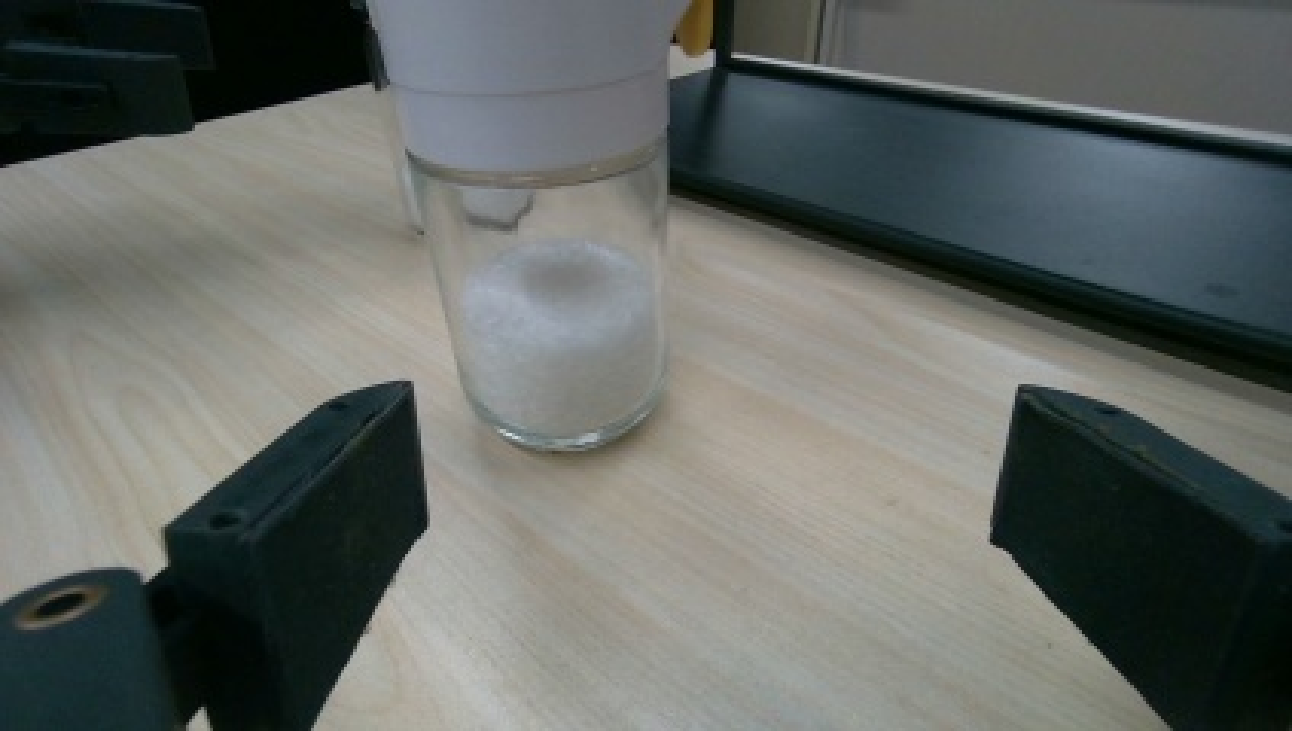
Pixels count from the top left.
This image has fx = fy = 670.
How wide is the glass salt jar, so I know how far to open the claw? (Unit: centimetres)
5.4

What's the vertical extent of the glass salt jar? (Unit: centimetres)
7.9

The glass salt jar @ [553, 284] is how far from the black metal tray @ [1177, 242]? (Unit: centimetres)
25.6

